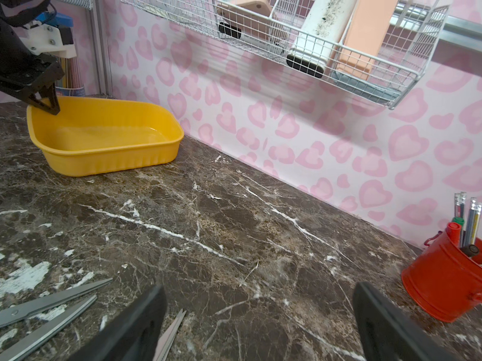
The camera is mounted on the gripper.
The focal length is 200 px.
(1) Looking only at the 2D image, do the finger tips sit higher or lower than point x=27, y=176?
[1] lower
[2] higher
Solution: 1
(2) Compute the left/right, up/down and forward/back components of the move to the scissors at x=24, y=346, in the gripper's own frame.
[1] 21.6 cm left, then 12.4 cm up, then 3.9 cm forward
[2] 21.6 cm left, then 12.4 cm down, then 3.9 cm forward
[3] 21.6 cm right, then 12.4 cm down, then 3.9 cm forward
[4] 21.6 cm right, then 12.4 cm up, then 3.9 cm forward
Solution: 2
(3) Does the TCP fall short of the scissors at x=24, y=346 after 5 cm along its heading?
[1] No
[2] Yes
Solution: 1
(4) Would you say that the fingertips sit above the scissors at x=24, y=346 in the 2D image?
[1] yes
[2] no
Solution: 1
